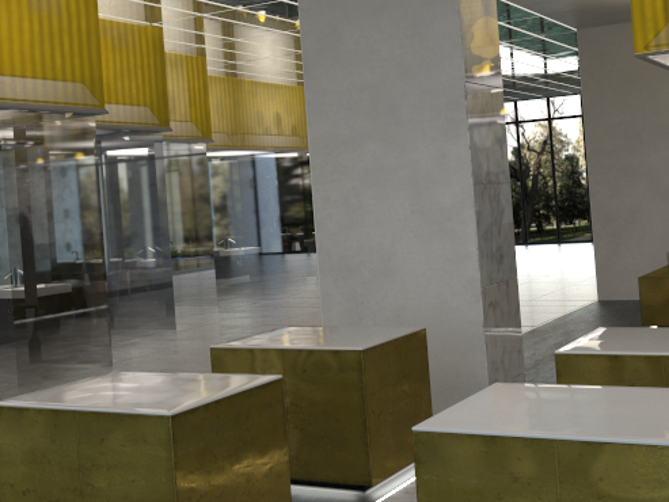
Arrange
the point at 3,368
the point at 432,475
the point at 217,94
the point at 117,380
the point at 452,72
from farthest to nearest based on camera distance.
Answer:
the point at 217,94 → the point at 3,368 → the point at 452,72 → the point at 117,380 → the point at 432,475

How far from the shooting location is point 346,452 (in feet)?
31.2

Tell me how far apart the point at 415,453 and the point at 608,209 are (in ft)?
65.7

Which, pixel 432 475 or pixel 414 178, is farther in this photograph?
pixel 414 178

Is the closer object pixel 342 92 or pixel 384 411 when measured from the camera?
pixel 384 411

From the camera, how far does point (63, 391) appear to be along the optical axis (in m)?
7.52

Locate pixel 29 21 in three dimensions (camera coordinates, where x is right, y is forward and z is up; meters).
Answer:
(-4.10, 15.78, 3.23)

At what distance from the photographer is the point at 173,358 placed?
18.3 metres

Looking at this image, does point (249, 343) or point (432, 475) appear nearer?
point (432, 475)

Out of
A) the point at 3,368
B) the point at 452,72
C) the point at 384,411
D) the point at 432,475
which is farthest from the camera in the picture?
the point at 3,368

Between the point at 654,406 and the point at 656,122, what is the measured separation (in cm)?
1924

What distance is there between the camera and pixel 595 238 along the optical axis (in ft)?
84.2

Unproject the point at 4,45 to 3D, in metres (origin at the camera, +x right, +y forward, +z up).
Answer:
(-4.30, 15.22, 2.79)

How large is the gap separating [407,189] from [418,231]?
433 mm

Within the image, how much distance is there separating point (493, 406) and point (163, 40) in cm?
1708

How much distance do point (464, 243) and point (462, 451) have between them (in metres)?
6.33

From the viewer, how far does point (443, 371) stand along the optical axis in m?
12.4

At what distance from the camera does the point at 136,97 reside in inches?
847

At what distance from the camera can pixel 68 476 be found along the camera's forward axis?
6.92 m

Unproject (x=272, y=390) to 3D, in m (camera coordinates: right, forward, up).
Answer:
(-0.41, 7.89, -0.91)

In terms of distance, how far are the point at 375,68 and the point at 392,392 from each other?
3891 mm

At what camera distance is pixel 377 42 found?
12.4 m

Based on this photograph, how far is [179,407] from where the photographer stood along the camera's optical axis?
6818 mm
